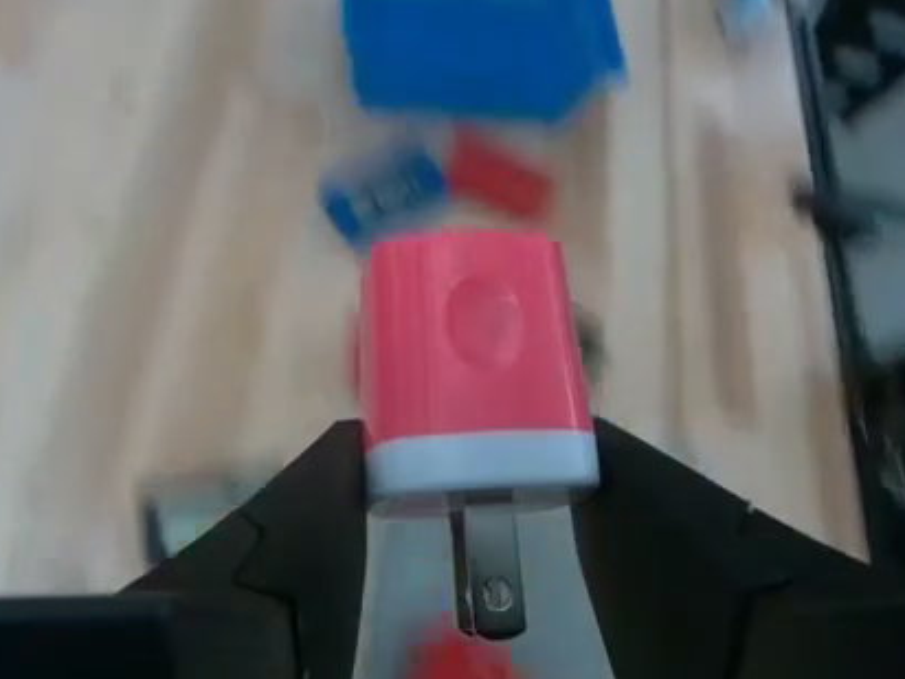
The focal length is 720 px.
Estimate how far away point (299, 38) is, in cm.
42.1
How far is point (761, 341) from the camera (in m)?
0.406
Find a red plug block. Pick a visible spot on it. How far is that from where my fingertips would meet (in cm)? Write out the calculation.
Where the fingertips would meet: pixel (476, 452), depth ≈ 11.0 cm
Red plug block: pixel (490, 176), depth ≈ 39.2 cm
Ahead = object depth - fingertip depth = 39.2 - 11.0 = 28.2 cm
Right of the fingertips ≈ 3.4 cm
Down from the fingertips ≈ -10.2 cm
Total distance = √(ahead² + right² + down²) = √(28.2² + 3.4² + (-10.2)²) = 30.2 cm
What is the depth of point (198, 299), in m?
0.345
